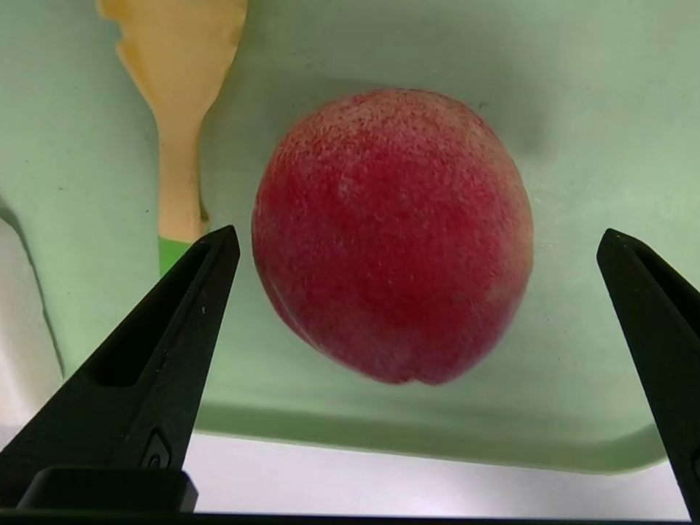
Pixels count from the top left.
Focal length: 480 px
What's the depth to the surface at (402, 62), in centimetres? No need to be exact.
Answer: 14
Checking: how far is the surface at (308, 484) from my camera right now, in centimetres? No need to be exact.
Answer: 23
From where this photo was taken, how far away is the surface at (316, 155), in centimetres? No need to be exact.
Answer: 10
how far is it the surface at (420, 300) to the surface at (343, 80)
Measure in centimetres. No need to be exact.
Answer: 9
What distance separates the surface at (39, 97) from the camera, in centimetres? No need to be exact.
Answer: 16
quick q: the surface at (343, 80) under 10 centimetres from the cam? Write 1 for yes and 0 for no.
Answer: 0
